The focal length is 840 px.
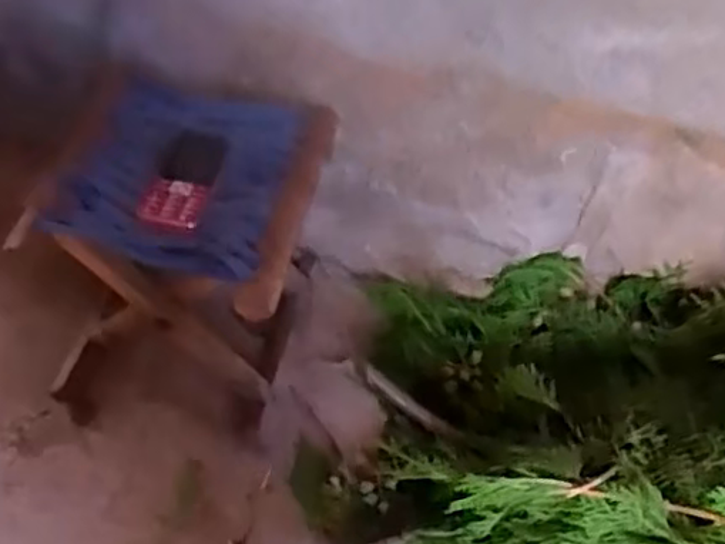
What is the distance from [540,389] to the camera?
81.2cm

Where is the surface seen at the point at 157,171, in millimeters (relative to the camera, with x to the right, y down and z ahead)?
(-185, -90, 749)

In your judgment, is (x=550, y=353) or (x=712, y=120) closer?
(x=712, y=120)

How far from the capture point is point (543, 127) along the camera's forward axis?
846 millimetres

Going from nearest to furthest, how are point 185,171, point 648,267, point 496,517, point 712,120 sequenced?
point 496,517 → point 185,171 → point 712,120 → point 648,267

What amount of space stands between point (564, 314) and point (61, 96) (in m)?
0.68

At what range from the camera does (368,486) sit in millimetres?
814

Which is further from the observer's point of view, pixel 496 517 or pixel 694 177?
pixel 694 177

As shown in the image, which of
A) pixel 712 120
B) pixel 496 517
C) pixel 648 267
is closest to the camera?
pixel 496 517

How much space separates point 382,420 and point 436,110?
34.1 cm

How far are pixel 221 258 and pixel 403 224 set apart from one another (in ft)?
1.22

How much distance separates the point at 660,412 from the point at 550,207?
0.25m

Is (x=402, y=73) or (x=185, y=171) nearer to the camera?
(x=185, y=171)

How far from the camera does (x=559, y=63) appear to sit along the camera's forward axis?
889mm

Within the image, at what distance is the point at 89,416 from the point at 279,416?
0.20 m

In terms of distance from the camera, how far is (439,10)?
3.061ft

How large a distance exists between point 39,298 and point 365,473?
1.352 ft

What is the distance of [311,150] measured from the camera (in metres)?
0.80

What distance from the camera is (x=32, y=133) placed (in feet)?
3.70

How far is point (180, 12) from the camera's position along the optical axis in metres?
0.95

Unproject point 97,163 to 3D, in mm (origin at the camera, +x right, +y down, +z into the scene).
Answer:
(-241, -99, 756)

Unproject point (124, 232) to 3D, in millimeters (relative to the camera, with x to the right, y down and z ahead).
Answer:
(-202, -33, 706)

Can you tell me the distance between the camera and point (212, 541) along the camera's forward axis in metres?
0.83
